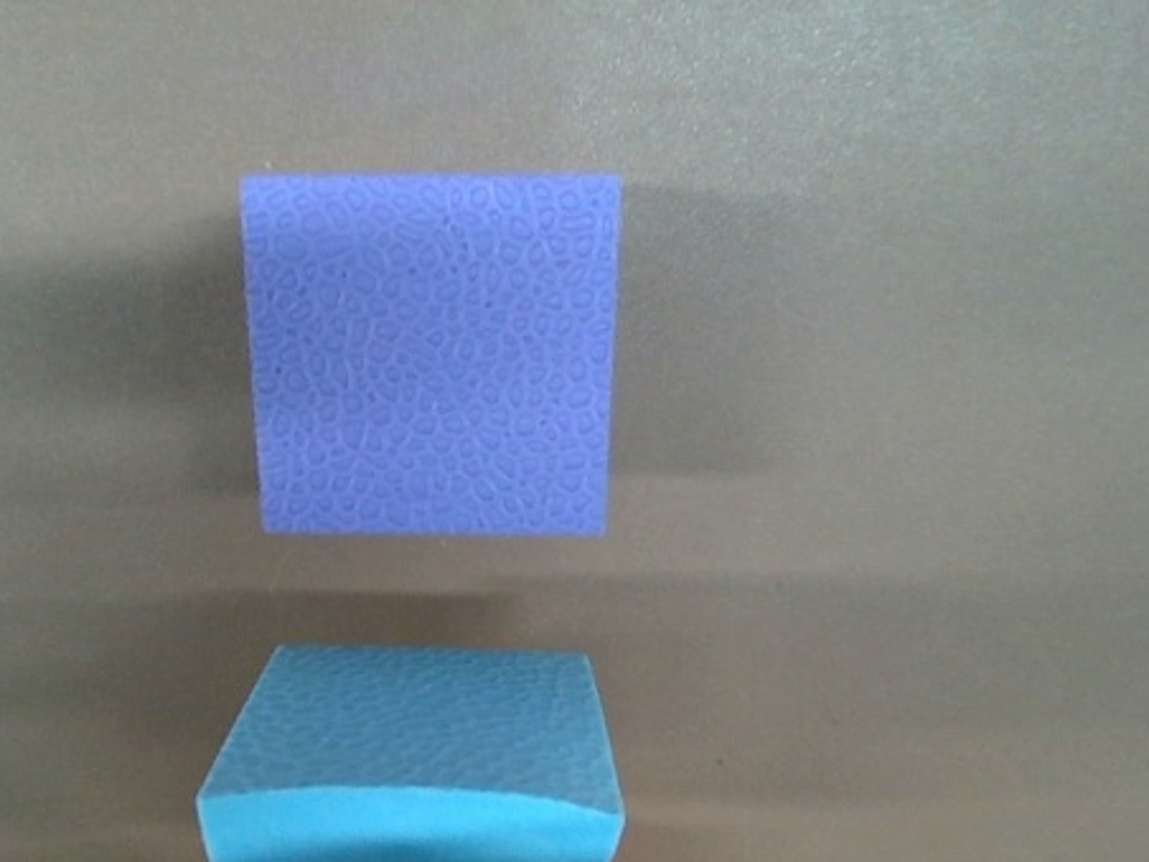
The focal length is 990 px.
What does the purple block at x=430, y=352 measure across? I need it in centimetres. 5.8 cm
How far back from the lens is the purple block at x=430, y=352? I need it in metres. 0.156 m
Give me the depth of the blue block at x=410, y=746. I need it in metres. 0.151 m
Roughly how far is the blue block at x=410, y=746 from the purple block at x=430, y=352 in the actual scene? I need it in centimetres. 6.2 cm
